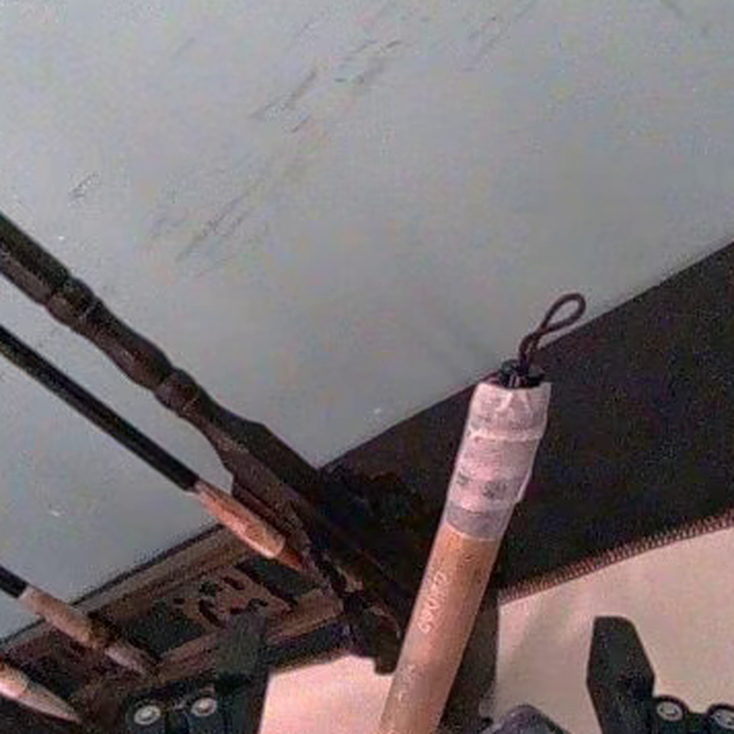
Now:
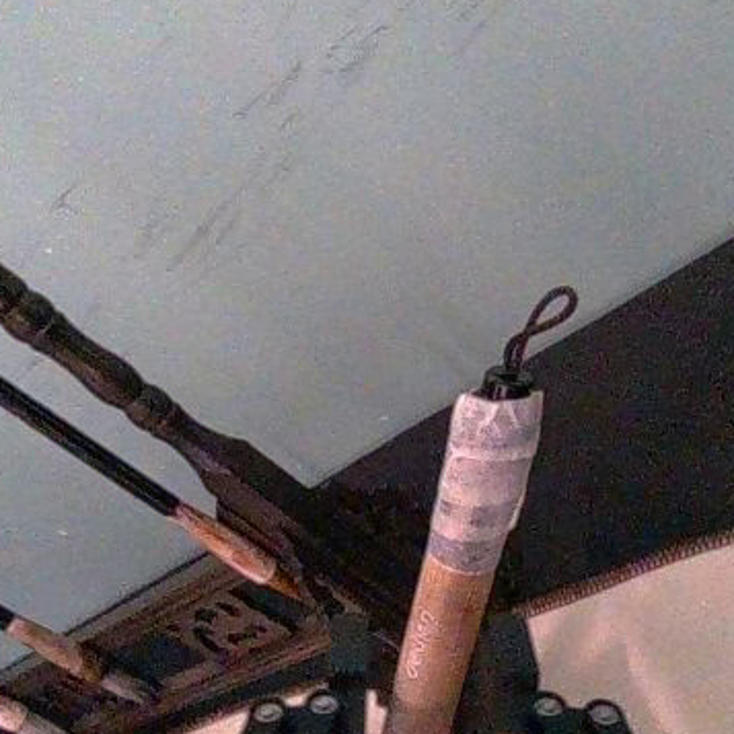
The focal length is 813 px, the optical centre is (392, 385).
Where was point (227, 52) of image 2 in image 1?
[246, 57]
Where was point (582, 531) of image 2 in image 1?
[566, 521]
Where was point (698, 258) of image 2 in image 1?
[681, 269]
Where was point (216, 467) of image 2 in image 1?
[235, 447]
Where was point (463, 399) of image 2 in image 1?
[482, 387]
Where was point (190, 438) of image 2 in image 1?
[211, 420]
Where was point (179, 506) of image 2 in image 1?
[198, 482]
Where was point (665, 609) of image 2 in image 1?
[641, 593]
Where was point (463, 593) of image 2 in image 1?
[474, 557]
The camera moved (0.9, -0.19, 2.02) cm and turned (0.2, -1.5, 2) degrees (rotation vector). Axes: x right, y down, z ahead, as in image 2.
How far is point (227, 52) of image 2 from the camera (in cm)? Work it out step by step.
Same point in image 1: (246, 57)
Lens distortion: small
Corrected for the turn = (246, 57) rotated by (-0.2, 1.5, -2) degrees = (257, 67)
Parallax in x = 257 - 227 = 30 px
Pixels from centre = 257 - 392 = -135 px
Depth = (focal length * move right - pixels from centre * move ahead) / parallax = (813 * 0.9 - (-135) * 2.02) / 30 = (731.7 - (-272.7)) / 30 = 1004.4 / 30 = 33.5 cm
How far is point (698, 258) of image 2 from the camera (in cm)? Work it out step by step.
Same point in image 1: (681, 269)
Lens distortion: small
Corrected for the turn = (681, 269) rotated by (-0.2, 1.5, -2) degrees = (701, 260)
Parallax in x = 701 - 698 = 3 px, too small to triangulate
Depth by eye: about 37.1 cm
